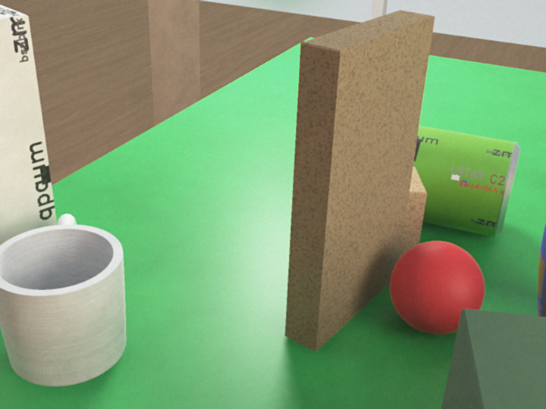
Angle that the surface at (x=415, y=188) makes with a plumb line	88 degrees
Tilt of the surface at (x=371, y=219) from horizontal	90 degrees
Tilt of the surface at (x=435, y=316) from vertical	3 degrees
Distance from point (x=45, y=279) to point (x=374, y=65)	23 centimeters
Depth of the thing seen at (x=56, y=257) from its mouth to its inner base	5 centimeters
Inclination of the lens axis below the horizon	28 degrees
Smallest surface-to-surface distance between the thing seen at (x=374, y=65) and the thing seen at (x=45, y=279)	9 centimeters
